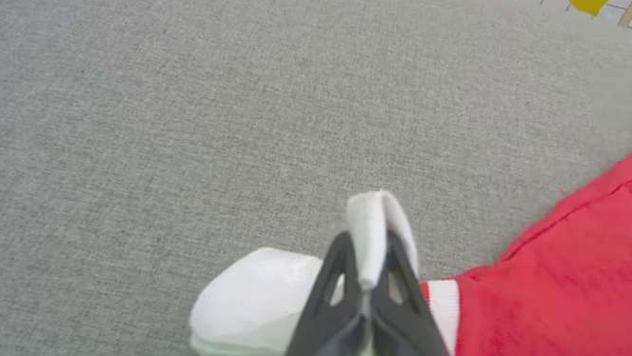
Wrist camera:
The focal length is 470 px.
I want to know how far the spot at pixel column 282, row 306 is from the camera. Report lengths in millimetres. Roughly 135 millimetres from the viewpoint.
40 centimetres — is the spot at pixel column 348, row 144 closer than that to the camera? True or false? true
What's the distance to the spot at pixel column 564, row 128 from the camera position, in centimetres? Roughly 23.6 centimetres from the viewpoint.
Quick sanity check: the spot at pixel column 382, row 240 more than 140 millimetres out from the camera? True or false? false
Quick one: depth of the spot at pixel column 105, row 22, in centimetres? Estimated at 25.9 centimetres.
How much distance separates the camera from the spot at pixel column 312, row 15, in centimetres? Its depth is about 28.4 centimetres.
